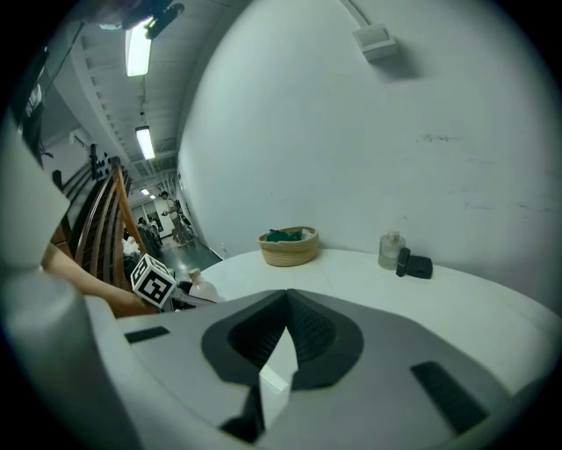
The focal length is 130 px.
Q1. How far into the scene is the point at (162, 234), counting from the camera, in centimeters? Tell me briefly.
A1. The z-distance from the camera to the point at (162, 234) is 368.8 centimeters.

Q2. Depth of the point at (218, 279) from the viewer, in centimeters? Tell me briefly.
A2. From the viewpoint of this photo, the point at (218, 279) is 43.9 centimeters away.

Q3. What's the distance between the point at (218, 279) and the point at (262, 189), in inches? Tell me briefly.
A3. A string stretched from the point at (218, 279) to the point at (262, 189) would measure 18.0 inches.

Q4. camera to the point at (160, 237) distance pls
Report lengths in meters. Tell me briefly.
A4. The point at (160, 237) has a depth from the camera of 3.675 meters.

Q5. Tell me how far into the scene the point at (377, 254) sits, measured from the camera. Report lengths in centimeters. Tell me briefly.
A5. Measured from the camera, the point at (377, 254) is 36.2 centimeters away.

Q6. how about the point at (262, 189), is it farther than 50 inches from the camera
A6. No

